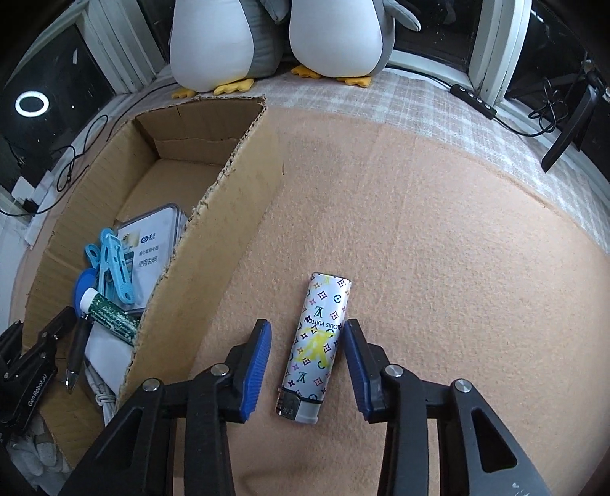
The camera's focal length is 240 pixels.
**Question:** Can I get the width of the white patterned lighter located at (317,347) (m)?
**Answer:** 0.023 meters

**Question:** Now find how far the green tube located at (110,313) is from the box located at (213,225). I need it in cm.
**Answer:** 8.2 centimeters

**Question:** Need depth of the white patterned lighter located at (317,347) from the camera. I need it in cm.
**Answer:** 11.4 centimeters

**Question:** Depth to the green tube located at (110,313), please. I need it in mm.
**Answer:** 96 millimeters

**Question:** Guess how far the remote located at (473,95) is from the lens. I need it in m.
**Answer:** 0.189 meters

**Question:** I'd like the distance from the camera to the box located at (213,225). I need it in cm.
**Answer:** 9.6 centimeters

